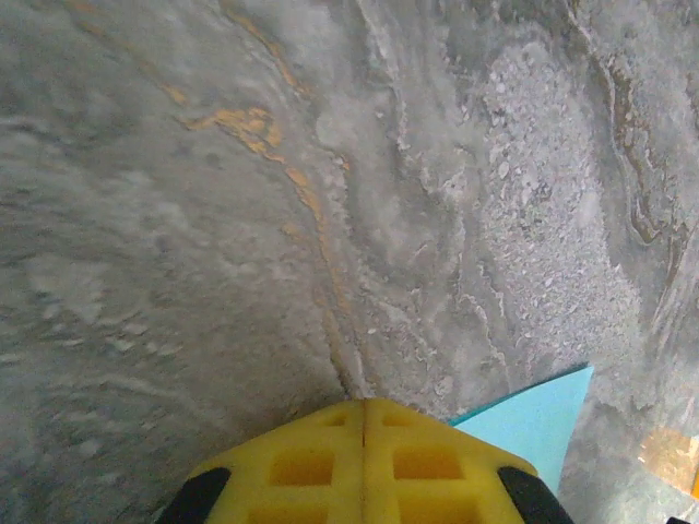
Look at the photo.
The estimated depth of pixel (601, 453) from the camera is 20.3 centimetres.
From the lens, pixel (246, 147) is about 6.7 centimetres away.
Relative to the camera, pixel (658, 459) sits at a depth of 27.0 centimetres.
